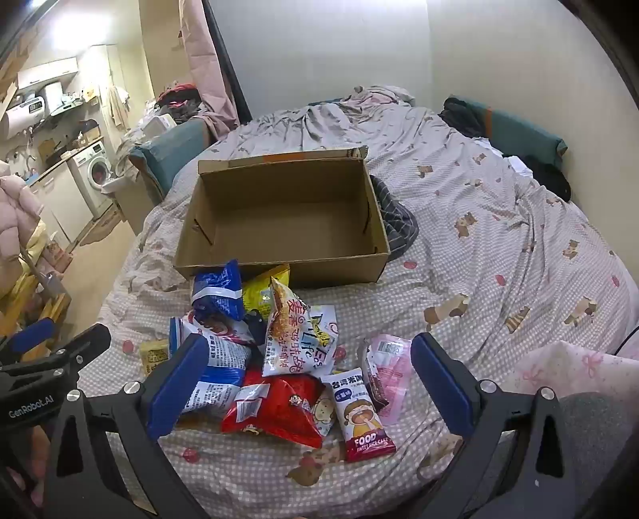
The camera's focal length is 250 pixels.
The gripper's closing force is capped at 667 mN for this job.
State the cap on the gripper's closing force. The closing force is capped at 667 mN.
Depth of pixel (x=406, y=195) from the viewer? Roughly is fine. 50 cm
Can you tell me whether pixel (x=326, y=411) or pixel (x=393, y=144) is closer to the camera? pixel (x=326, y=411)
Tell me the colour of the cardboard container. The cardboard container is brown.
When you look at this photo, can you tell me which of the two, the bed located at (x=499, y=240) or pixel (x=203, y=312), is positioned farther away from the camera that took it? the bed located at (x=499, y=240)
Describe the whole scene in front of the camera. An open, empty cardboard box sits on a bed with a patterned cover, and a pile of colourful packets lies in front of it. Dark gripper arms with blue pads reach in from both sides. A washing machine is visible through the area at the back left.
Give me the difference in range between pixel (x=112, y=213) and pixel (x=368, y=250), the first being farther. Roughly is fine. 157 cm
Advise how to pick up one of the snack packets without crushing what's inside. Pinch its sealed edge gently.
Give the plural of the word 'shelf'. Shelves.
